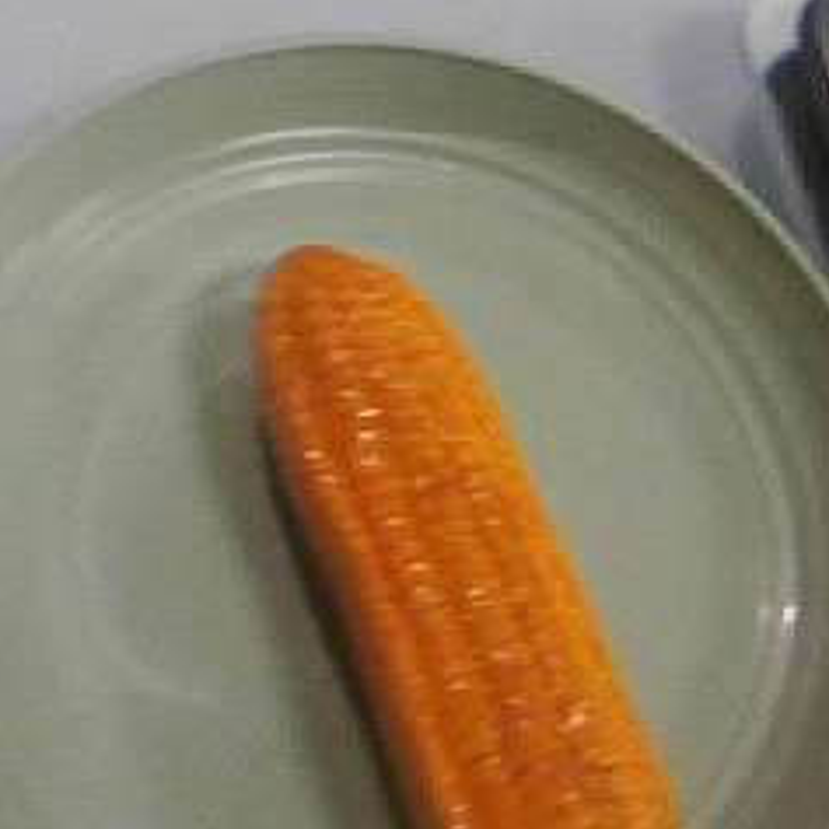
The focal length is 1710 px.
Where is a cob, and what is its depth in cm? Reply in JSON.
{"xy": [533, 788], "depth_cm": 27.3}
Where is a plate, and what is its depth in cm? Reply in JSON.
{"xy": [61, 445], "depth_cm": 31.6}
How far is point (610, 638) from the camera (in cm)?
32.7
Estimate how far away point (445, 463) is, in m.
0.296
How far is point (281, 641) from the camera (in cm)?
31.1
